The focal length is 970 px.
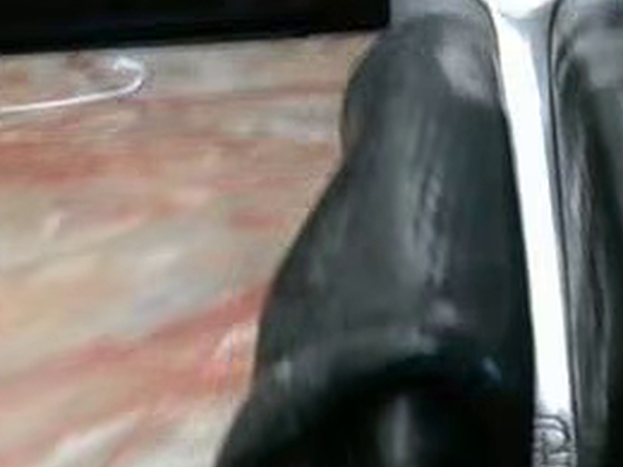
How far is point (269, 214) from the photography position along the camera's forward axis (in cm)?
48.1

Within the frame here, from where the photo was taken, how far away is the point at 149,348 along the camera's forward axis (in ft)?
1.23

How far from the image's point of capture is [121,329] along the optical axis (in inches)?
15.37

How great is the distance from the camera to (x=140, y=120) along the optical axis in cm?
64.0

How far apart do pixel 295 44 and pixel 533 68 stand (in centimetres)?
73.1

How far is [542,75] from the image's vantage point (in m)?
0.09

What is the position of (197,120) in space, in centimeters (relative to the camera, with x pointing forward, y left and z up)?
(63.3, 7.2, 7.3)

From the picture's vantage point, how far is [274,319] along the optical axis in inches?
3.19

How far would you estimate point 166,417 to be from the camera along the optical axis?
1.093 ft

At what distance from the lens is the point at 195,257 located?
442 mm

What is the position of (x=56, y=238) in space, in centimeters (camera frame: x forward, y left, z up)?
(47.3, 11.8, -0.2)

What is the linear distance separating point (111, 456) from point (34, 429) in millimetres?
33

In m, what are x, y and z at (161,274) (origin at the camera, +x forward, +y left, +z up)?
(0.430, 0.063, -0.017)

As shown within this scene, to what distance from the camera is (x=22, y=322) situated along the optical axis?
1.315 feet
